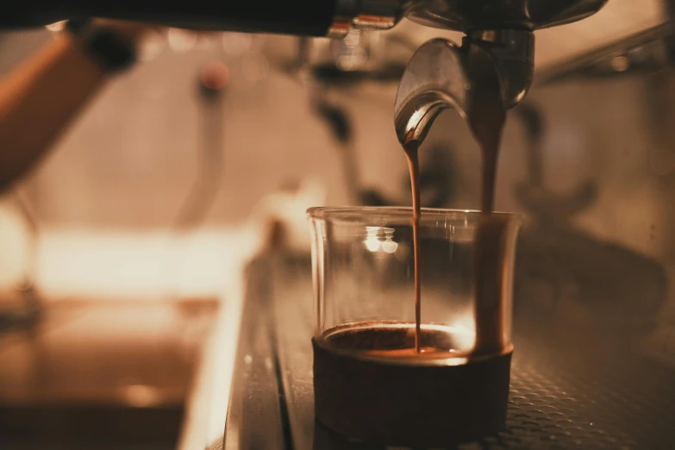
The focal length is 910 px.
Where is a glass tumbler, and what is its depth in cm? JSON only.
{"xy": [385, 323], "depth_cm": 28.3}
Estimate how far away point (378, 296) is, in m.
0.320
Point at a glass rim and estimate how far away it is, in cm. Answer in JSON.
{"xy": [401, 211], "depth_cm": 28.2}
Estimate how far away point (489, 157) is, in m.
0.241
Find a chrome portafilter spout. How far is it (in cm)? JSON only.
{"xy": [463, 81], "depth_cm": 23.9}
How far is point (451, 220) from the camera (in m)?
0.277
